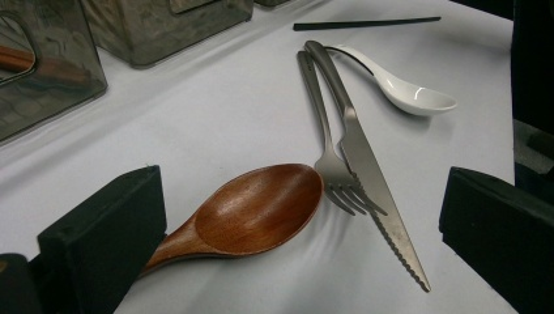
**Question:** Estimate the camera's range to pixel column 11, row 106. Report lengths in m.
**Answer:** 0.147

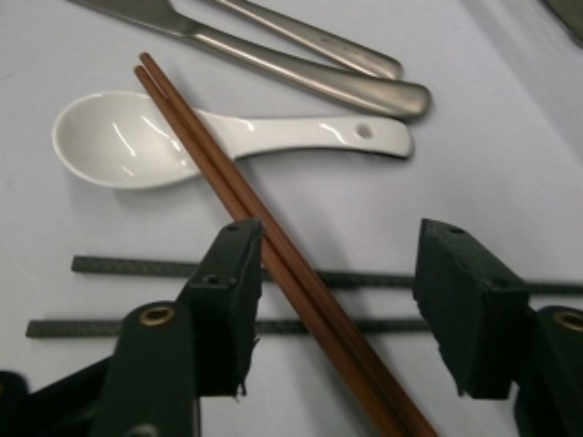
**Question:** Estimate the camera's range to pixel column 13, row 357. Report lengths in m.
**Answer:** 0.143

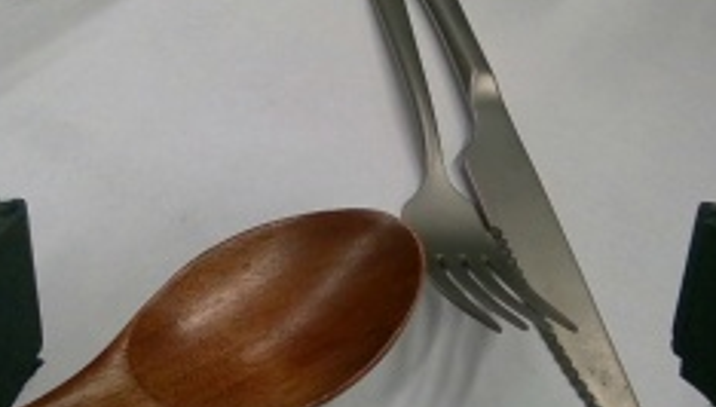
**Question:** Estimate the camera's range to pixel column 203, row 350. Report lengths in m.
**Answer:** 0.132

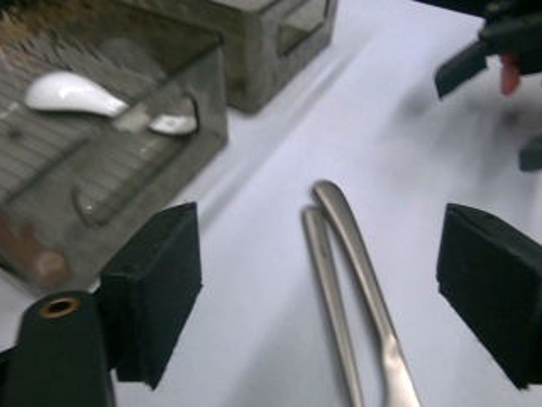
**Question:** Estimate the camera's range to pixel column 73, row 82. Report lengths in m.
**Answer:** 0.271

